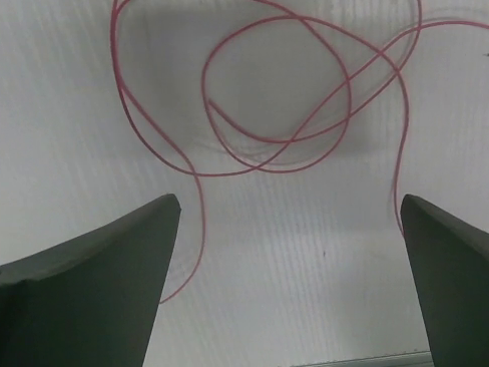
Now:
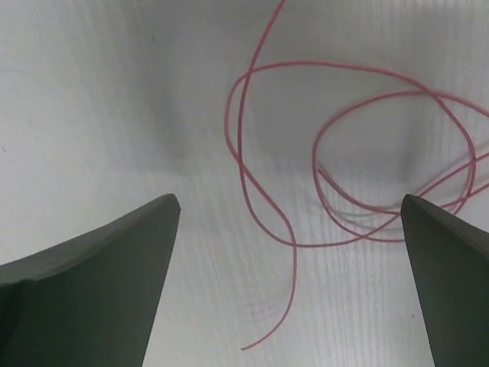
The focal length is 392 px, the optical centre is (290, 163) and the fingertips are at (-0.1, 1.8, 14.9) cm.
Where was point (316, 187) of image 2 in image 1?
[209, 120]
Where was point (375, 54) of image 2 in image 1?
out of view
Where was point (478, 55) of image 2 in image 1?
out of view
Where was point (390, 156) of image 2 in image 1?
[272, 83]
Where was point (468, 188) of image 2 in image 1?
[348, 108]
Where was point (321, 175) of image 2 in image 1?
[212, 108]
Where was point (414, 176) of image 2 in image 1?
[297, 102]
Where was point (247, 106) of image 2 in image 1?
[124, 34]
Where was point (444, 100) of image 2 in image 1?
[311, 23]
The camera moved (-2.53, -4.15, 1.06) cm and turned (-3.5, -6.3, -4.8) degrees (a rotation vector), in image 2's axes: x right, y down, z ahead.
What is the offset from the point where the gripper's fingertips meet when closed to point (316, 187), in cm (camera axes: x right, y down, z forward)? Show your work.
In image 1: (209, 120)
Lens distortion: small
With the camera's turn undone = (209, 120) rotated by (3.5, 6.3, 4.8) degrees = (257, 92)
Shift in y = 92 - 187 = -95 px
Pixels from centre = 92 - 163 = -71 px
Depth = (focal length * move down - pixels from centre * move ahead) / shift = (392 * (-4.15) - (-71) * 1.06) / (-95) = (-1626.8 - (-75.26)) / (-95) = -1551.54 / (-95) = 16.3 cm
Right of the camera = (x - centre x) * depth / focal length = (316 - 290) * 16.3 / 392 = 1.1 cm
Down from the camera = (y - centre y) * depth / focal length = (187 - 163) * 16.3 / 392 = 1.0 cm
From the fingertips = (right, down, depth) - fingertips = (1.1, 1.0, 16.3) - (-0.1, 1.8, 14.9) = (1.2, -0.8, 1.4) cm
If I closed now, would that point be between the fingertips? maybe
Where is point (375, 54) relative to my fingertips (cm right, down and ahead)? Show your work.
In image 1: out of view, so can't triangulate
Estimated depth ~ 13.4 cm
Right of the camera = (x - centre x) * depth / focal length = (375 - 290) * 13.4 / 392 = 2.9 cm
Down from the camera = (y - centre y) * depth / focal length = (54 - 163) * 13.4 / 392 = -3.7 cm
From the fingertips = (right, down, depth) - fingertips = (2.9, -3.7, 13.4) - (-0.1, 1.8, 14.9) = (3.0, -5.5, -1.5) cm
If I closed now, would that point be between the fingertips? no
